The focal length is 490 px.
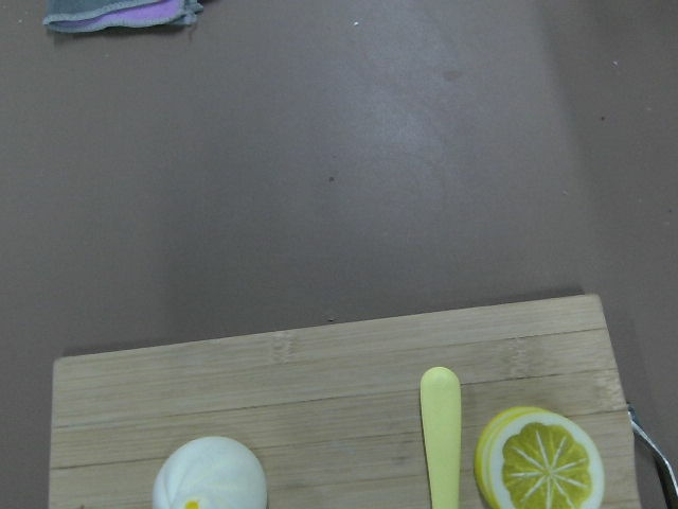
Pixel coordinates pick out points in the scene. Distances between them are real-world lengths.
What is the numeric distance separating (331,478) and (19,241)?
0.266 meters

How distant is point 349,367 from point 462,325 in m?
0.070

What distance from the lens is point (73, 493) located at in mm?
282

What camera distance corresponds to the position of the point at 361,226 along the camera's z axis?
0.324 metres

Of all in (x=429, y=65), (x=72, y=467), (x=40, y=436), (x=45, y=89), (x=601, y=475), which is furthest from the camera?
(x=45, y=89)

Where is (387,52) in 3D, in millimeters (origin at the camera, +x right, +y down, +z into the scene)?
(34, -145, 354)

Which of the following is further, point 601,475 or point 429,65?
point 429,65

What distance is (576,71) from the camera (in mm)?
337

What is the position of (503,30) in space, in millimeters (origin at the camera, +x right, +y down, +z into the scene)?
(117, -159, 350)

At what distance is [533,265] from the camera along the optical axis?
0.307 meters

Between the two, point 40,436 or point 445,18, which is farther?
point 445,18

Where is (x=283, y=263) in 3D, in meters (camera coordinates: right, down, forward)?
(-0.037, 0.007, 0.322)

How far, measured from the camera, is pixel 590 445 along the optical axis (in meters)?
0.248

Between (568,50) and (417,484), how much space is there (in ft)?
0.987

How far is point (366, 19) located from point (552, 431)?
300 mm

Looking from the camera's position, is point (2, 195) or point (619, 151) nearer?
point (619, 151)

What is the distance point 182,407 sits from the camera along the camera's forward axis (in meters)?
0.288

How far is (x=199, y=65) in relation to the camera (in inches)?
14.37

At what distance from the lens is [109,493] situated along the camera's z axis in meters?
0.280

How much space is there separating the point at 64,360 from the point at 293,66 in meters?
0.251

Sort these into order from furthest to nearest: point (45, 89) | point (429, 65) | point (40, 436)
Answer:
point (45, 89)
point (429, 65)
point (40, 436)

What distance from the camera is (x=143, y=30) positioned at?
0.377 meters

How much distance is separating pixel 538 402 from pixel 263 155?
234mm
